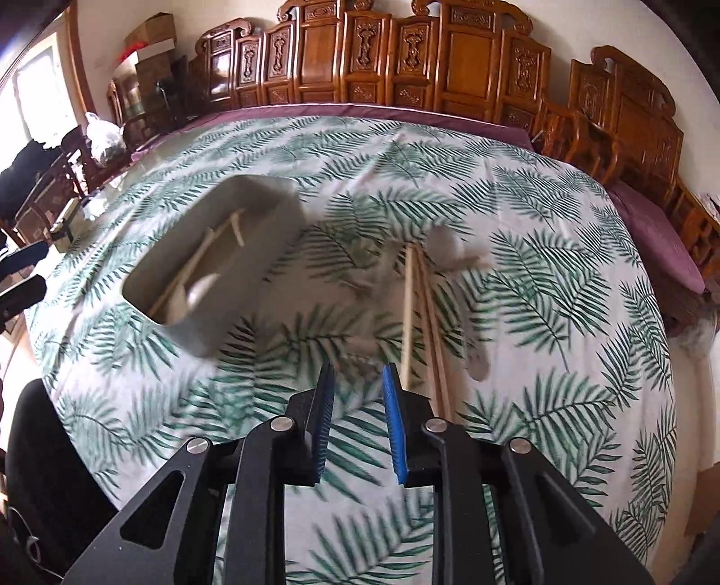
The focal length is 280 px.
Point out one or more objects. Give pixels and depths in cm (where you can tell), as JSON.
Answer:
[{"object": "chopsticks", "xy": [407, 315], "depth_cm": 23.6}, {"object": "tray", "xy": [270, 234], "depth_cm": 25.4}, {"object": "wooden chair", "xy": [581, 135]}]

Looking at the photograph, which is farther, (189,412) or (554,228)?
(554,228)

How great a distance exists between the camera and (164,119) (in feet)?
3.718

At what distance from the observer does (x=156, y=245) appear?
0.239 meters

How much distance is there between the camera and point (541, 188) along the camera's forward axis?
376mm

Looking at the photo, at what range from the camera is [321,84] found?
3.406ft

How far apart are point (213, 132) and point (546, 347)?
0.911 meters

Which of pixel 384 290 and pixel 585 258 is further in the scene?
pixel 585 258

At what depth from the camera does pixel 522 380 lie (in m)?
0.196

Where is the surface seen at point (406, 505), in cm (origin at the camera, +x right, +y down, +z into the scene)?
(3.3, 13.6, 15.0)

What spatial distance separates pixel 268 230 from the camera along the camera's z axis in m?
0.249

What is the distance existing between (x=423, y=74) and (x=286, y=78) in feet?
2.317

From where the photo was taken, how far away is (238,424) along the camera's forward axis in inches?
7.31

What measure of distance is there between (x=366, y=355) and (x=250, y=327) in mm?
107

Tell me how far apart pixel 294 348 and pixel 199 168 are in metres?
0.492

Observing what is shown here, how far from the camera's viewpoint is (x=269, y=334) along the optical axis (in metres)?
0.233

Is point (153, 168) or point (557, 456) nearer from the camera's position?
point (557, 456)

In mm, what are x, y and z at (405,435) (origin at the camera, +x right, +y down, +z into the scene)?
(14, 40, 78)
